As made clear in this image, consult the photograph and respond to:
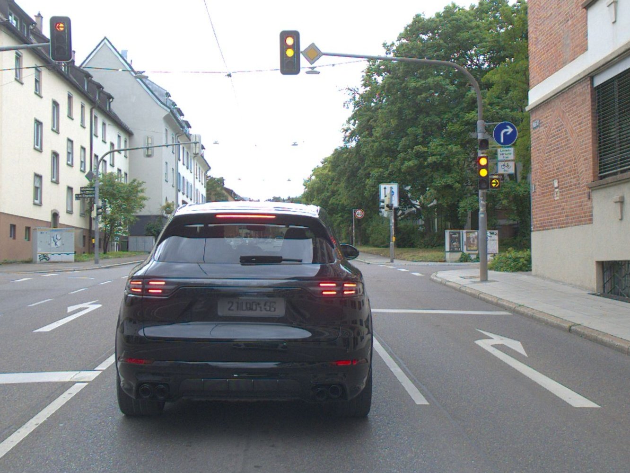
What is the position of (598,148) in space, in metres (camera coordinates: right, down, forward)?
(6.00, -1.78, 16.22)

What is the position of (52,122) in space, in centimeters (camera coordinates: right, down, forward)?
(-1551, -642, 4472)

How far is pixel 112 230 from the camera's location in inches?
2080

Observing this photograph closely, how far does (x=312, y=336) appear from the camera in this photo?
5.28 m

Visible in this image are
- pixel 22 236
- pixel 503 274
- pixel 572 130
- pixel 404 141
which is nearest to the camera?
pixel 572 130

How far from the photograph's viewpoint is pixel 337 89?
55138 millimetres

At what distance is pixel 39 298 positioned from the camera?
16977 millimetres

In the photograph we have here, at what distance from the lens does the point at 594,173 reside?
16190mm

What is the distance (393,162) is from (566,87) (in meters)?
25.5

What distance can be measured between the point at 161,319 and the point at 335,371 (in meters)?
1.26

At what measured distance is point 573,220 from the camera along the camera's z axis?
17.4m

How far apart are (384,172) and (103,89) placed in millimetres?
27140

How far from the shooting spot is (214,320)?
5.25 metres

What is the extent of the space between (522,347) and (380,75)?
37841 millimetres

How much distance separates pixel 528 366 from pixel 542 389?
1155mm

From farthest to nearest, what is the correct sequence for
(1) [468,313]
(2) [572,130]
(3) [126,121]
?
1. (3) [126,121]
2. (2) [572,130]
3. (1) [468,313]

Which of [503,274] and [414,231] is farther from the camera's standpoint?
[414,231]

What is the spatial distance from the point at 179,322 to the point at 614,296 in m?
11.7

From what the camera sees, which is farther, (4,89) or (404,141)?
(404,141)

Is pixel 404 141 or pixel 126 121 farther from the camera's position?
pixel 126 121

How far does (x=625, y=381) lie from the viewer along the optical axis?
7795 millimetres

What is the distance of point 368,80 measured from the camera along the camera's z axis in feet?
151

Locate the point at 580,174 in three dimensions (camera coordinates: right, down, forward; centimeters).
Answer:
(588, -132, 1699)
